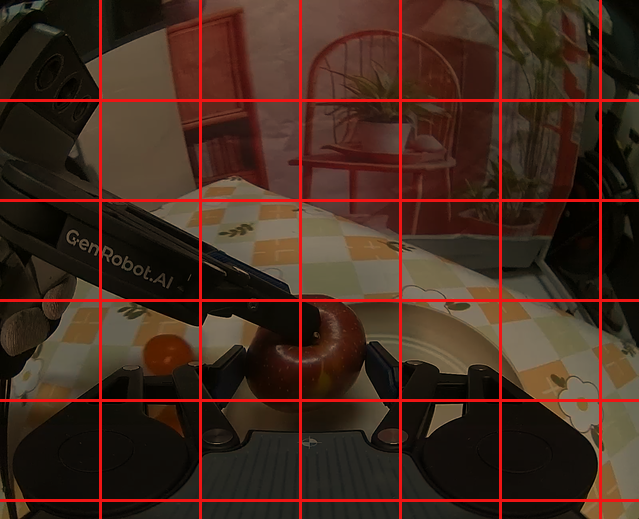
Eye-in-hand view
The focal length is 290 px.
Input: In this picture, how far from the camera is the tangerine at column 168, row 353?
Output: 201 millimetres
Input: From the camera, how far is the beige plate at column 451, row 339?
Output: 200 millimetres
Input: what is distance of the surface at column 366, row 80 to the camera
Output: 599 millimetres
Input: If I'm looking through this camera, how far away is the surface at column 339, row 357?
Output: 128 millimetres
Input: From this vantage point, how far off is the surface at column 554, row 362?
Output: 185 millimetres
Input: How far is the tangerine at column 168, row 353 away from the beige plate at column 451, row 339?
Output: 211 millimetres
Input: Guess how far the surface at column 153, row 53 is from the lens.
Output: 748 millimetres
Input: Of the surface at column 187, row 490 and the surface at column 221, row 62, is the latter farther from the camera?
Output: yep
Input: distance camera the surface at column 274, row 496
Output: 41 millimetres
